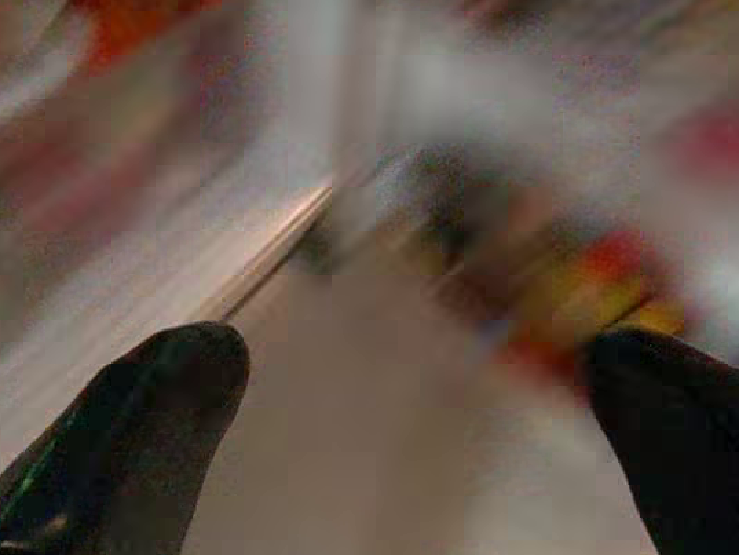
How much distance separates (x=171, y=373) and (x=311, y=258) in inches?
28.60

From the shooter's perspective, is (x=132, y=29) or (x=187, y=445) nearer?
(x=187, y=445)

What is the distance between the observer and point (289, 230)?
76.5 centimetres

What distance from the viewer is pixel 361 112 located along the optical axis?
0.625m

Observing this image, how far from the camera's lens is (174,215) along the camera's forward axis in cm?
69.9

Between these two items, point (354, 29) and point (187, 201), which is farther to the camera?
point (187, 201)

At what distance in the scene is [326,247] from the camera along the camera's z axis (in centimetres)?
80.0

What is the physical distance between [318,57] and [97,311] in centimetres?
38.0

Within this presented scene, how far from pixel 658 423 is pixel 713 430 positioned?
0.48 inches

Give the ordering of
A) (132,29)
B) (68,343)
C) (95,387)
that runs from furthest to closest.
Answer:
(68,343) > (132,29) > (95,387)

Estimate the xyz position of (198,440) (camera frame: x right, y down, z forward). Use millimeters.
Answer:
(-26, 25, 84)

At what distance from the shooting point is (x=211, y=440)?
0.090m

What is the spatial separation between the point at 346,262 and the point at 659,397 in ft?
2.419

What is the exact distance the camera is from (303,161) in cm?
72.4

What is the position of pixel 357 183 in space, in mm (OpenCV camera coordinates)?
(-17, -126, 750)

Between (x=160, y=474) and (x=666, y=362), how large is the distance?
0.073 m

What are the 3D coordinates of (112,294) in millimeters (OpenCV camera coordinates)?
(-302, 20, 647)

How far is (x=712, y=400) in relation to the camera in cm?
7.1

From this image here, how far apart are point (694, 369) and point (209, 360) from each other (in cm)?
7.3

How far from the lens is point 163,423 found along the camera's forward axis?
71 mm

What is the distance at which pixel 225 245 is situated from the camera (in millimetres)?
708

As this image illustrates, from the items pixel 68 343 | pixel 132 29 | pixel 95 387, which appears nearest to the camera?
pixel 95 387

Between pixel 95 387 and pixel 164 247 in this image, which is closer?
pixel 95 387
